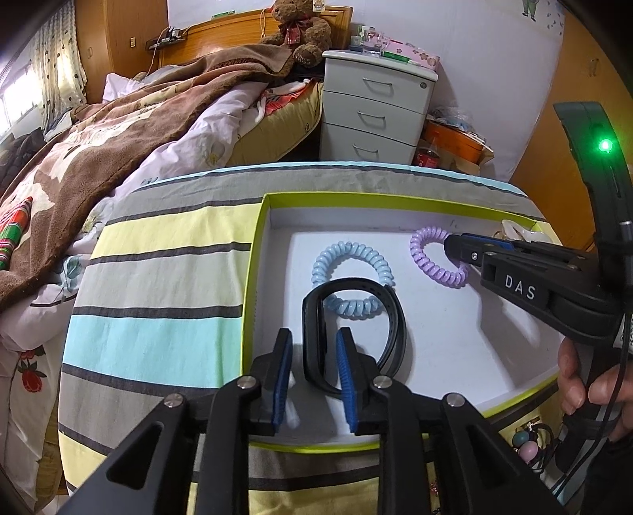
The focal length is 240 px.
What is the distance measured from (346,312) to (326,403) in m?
0.054

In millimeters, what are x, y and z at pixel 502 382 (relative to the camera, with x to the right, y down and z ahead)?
(131, 76, 118)

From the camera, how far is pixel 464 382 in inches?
4.73

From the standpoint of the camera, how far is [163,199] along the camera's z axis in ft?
0.667

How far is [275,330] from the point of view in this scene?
13.6 cm

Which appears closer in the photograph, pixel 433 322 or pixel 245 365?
pixel 245 365

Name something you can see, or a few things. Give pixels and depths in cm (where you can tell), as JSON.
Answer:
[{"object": "purple coil hair tie", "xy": [431, 266]}, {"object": "brown blanket", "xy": [99, 159]}, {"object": "black wristband", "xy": [396, 341], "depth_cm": 11.3}, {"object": "light-blue coil hair tie", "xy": [353, 249]}]

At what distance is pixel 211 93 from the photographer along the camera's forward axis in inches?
18.11

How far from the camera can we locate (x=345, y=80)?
652 mm

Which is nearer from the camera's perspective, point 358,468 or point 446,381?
point 358,468

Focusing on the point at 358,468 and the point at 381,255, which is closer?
the point at 358,468

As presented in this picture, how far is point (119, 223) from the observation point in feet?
0.609

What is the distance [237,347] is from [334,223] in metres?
0.111

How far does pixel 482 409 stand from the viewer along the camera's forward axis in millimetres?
103

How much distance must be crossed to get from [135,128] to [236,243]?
0.683 meters

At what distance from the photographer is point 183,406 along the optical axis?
62 millimetres

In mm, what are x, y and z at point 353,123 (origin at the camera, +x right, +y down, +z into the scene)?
(152, -560, 785)

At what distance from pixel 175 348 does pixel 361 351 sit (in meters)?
0.112
